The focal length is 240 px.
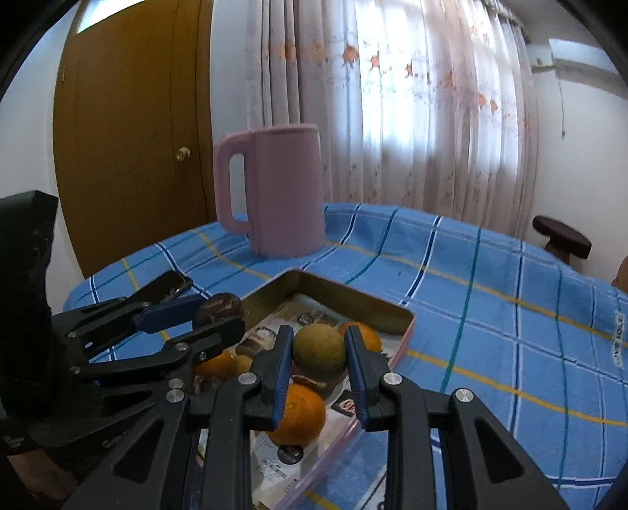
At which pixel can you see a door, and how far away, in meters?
(130, 156), 0.681 meters

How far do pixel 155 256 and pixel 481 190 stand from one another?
177.7 cm

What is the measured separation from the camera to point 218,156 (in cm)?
29.9

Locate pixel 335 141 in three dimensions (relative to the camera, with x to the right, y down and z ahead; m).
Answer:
(0.082, -0.551, 0.927)

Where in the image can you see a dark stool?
(561, 237)

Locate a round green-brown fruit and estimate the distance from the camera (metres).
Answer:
[319, 351], 0.099 metres

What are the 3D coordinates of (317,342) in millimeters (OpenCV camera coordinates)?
(1, 31, 101)

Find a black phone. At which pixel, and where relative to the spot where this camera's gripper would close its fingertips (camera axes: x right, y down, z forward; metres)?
(165, 286), offset (-0.230, -0.012, 0.184)

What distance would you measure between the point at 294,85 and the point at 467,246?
875 mm

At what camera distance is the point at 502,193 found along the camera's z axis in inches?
55.66

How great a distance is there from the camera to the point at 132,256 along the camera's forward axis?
0.354 metres

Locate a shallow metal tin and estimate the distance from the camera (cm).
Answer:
(345, 294), 23.9 cm

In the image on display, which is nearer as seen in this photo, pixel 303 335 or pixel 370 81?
pixel 303 335

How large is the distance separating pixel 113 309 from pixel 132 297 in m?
0.214

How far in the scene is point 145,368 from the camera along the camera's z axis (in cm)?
8.0

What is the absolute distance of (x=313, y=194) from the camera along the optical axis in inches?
14.65

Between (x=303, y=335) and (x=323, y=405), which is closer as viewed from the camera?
(x=303, y=335)

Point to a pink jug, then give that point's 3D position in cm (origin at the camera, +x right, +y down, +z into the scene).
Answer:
(274, 188), at (-6.3, -12.4, 34.8)

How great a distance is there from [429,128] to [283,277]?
1.261 m

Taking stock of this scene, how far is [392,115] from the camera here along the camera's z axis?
0.958m

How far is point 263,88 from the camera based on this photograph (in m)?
0.702

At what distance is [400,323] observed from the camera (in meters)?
0.208

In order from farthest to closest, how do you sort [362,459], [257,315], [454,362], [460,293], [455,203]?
[455,203], [460,293], [257,315], [454,362], [362,459]
